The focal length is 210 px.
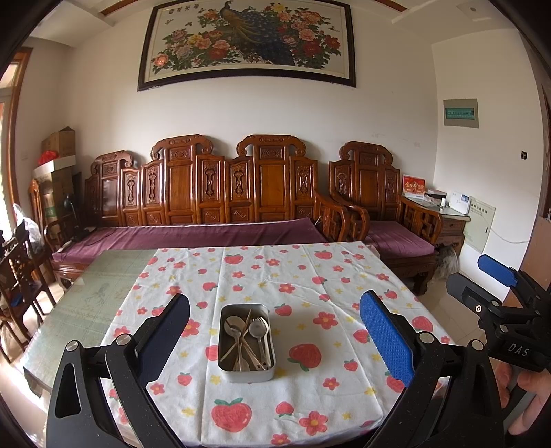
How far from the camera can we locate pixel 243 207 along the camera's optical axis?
1.553m

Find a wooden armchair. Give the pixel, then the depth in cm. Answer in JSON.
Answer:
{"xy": [378, 220], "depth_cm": 163.6}

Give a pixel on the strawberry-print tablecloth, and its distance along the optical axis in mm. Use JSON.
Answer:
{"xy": [310, 282], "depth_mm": 726}

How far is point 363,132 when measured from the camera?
5.036ft

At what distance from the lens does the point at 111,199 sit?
141.3cm

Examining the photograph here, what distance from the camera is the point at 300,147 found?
1500mm

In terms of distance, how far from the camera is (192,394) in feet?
1.080

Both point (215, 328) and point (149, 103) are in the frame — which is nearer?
point (215, 328)

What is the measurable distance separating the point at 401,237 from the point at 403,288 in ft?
2.480

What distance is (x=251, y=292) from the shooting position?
2.207ft

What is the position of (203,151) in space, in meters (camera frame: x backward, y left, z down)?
(-1.446, 0.539, -0.628)

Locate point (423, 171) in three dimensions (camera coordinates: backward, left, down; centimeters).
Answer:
(-170.4, -150.5, -64.2)

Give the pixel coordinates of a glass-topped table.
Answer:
(86, 303)

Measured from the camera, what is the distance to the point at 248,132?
146.7 centimetres

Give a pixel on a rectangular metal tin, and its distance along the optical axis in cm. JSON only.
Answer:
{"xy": [227, 365], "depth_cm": 40.1}

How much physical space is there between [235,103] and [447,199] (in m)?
2.117

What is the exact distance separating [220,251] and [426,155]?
2120 mm

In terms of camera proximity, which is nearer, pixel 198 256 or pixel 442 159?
pixel 198 256

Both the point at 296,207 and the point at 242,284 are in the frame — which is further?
the point at 296,207

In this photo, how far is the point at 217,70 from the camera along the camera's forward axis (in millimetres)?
1222

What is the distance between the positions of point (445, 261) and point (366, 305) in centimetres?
201.0
